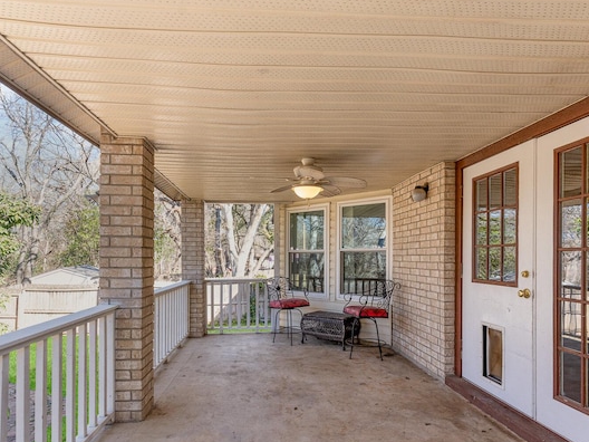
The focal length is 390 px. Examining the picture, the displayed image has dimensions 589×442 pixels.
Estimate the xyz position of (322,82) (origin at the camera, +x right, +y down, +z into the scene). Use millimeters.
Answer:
(144, -716, 2020)

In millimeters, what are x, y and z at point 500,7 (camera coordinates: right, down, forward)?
(734, -764, 1433)

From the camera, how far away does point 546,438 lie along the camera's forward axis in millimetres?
2522

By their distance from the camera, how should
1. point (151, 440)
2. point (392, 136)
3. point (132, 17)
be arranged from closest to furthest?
1. point (132, 17)
2. point (151, 440)
3. point (392, 136)

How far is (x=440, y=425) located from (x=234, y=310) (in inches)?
325

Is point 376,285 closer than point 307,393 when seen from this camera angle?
No

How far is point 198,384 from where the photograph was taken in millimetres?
3751

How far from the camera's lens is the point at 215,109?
94.1 inches

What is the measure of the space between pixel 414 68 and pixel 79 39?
148cm

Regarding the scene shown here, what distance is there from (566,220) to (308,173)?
183cm

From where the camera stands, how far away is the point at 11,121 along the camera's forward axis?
30.1ft

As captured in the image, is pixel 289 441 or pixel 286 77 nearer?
pixel 286 77

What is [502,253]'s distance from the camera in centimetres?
322

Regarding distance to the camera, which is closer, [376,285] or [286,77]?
[286,77]

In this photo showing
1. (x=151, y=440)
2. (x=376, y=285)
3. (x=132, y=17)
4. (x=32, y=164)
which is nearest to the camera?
(x=132, y=17)

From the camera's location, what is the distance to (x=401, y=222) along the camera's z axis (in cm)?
508

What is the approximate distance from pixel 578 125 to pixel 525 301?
49.1 inches

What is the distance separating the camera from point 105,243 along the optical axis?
282 cm

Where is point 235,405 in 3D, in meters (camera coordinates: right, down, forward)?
(-0.49, 1.54, 3.23)

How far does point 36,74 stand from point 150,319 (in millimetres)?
1943

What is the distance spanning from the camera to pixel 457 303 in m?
3.80

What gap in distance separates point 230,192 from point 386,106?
11.9 ft

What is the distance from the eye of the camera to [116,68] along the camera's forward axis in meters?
1.81
